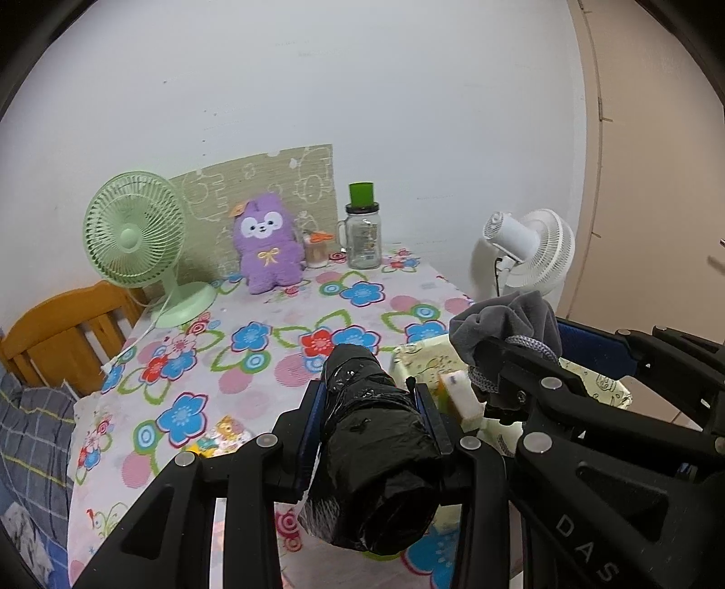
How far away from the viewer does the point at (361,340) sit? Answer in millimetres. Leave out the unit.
412
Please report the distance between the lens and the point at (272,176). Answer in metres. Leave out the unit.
0.568
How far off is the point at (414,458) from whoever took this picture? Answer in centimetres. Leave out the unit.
5.8
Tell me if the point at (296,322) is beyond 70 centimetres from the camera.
no
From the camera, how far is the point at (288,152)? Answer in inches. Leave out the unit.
21.7
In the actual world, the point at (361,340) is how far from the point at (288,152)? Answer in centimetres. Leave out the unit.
47.1
